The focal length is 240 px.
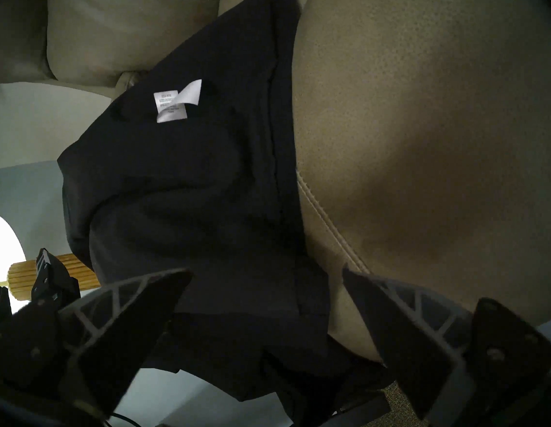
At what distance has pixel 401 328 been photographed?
7.2cm

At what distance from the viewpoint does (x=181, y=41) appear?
1.233 feet

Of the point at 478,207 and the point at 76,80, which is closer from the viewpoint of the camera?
the point at 478,207

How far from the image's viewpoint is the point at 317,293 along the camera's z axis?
164 mm

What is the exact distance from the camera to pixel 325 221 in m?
0.161

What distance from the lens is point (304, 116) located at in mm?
154

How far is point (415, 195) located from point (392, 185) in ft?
0.040

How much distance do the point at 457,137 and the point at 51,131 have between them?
1.560 meters

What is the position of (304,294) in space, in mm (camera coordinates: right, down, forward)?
(20, 56, 163)

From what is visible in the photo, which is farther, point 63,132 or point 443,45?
point 63,132

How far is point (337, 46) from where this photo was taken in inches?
4.55

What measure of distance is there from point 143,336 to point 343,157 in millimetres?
128

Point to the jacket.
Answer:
[192, 191]

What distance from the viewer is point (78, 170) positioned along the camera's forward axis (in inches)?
7.58

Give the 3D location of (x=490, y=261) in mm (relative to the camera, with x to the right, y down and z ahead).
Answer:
(89, 20, 86)

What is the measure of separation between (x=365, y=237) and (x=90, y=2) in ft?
1.721

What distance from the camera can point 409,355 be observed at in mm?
68

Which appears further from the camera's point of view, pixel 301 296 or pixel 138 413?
pixel 138 413
